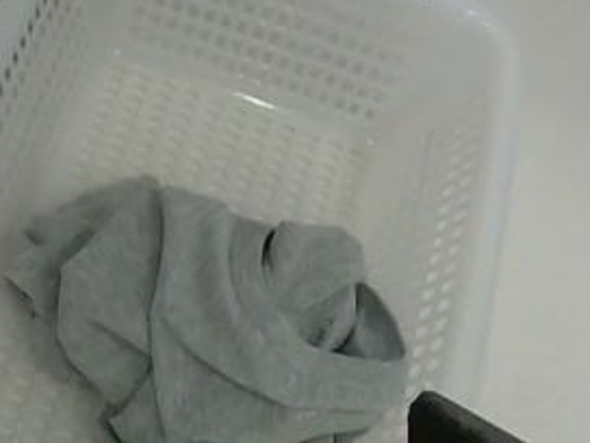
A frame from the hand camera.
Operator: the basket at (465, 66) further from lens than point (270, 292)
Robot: yes
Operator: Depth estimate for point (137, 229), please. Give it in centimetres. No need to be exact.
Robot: The camera is 39cm from point (137, 229).
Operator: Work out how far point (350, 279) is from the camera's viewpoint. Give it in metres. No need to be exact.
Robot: Somewhere near 0.44m.
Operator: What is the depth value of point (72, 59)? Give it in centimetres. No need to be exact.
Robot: Somewhere near 49cm.
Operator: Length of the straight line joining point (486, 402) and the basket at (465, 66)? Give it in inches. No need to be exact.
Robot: About 7in apart.
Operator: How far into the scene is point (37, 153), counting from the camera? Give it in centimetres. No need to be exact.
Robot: 47cm.
